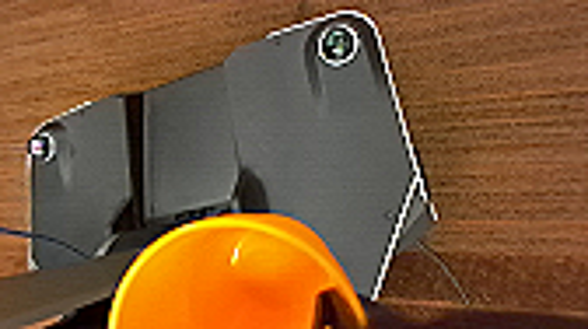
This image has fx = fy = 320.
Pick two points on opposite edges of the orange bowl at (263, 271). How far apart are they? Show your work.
Real size ≈ 7.3 cm
Edges: (127, 271), (341, 271)
Apparent size = 341 - 127 = 214 px
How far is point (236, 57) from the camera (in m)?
0.476
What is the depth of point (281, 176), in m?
0.429
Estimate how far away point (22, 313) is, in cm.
19.5
